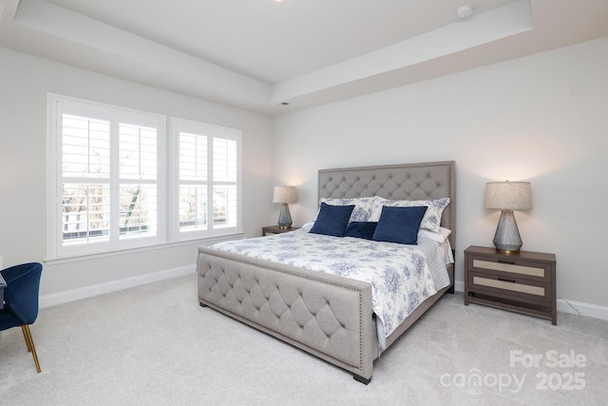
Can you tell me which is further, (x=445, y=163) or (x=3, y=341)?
(x=445, y=163)

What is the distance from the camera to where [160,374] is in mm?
2043

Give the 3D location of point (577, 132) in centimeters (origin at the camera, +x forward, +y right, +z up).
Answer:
(298, 267, 69)

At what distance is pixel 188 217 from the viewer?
4445 mm

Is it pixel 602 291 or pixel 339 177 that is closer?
pixel 602 291

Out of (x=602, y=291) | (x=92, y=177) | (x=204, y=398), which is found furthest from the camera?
(x=92, y=177)

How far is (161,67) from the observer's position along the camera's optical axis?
11.3 ft

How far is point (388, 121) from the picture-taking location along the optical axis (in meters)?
4.23

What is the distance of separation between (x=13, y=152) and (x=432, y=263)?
4.31 meters

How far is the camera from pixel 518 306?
118 inches

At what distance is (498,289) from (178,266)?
398 centimetres

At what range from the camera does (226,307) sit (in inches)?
115

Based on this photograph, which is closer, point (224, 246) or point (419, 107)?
point (224, 246)

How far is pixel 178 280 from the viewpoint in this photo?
4141 mm

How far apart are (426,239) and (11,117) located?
14.5ft

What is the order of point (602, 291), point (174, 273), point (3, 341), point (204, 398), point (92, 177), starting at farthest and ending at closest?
point (174, 273) → point (92, 177) → point (602, 291) → point (3, 341) → point (204, 398)

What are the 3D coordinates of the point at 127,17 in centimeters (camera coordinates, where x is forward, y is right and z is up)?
(292, -169, 178)

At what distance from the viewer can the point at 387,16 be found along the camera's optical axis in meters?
2.93

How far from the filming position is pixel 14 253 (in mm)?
3062

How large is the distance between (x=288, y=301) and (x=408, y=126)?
2.89m

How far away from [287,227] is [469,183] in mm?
2768

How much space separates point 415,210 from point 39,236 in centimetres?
402

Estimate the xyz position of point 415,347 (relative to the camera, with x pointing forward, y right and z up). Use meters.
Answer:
(2.37, 0.87, -1.12)
